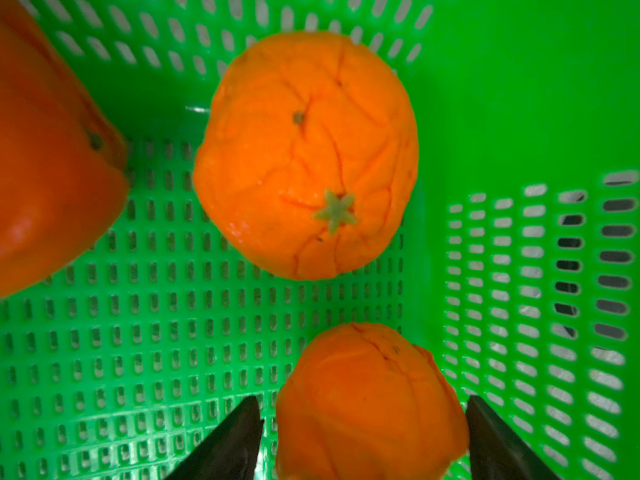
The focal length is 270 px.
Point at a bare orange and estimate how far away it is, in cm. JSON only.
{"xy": [373, 365], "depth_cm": 8.7}
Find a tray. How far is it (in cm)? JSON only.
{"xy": [527, 103], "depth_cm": 8.8}
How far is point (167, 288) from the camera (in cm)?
11.3
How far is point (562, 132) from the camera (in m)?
0.09
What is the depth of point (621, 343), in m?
0.08
